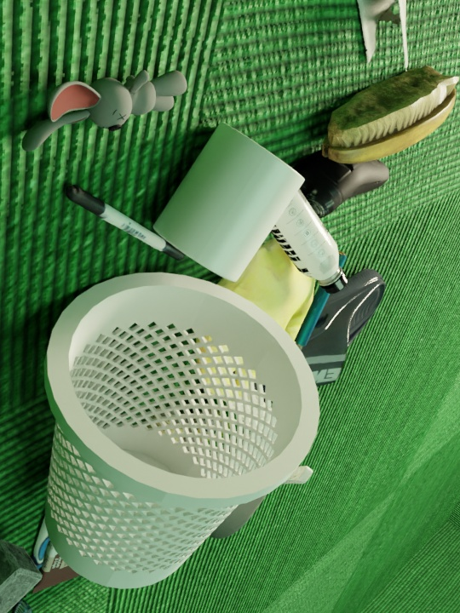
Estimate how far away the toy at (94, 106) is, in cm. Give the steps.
Opposite edges: (29, 129), (186, 90)
Real span parallel to the image plane: about 9.4 cm
Span in pixels = sqrt((186 - 29)^2 + (129 - 90)^2) = 162 px
Focal length: about 780 px
Distance = focal length * real span / span in pixels = 780 * 9.4 / 162 = 45.3 cm
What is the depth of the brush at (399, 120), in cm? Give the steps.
Opposite edges: (322, 145), (455, 89)
Real span parallel to the image plane: about 13.0 cm
Span in pixels = sqrt((455 - 322)^2 + (145 - 89)^2) = 144 px
Distance = focal length * real span / span in pixels = 780 * 13.0 / 144 = 70.4 cm
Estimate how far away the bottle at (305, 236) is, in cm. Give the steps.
Opposite edges: (286, 207), (341, 289)
Real span parallel to the image plane: about 8.5 cm
Span in pixels = sqrt((341 - 286)^2 + (289 - 207)^2) = 99 px
Distance = focal length * real span / span in pixels = 780 * 8.5 / 99 = 67.0 cm
